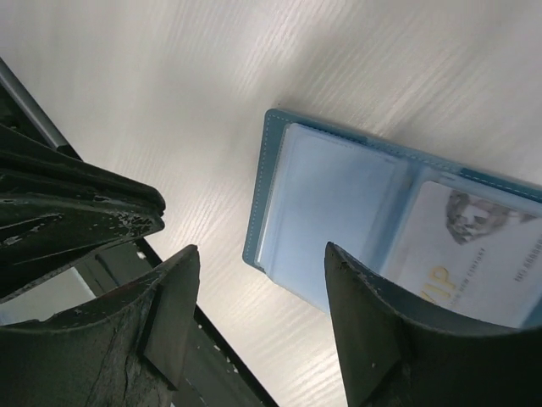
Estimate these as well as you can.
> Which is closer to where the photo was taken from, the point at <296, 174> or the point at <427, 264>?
the point at <427, 264>
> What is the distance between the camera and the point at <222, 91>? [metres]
0.20 m
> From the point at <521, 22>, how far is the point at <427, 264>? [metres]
0.10 m
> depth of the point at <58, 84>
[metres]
0.30 m
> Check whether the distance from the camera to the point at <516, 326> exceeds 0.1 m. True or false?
true
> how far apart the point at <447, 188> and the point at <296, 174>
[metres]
0.07 m
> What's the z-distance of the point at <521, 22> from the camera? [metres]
0.12 m
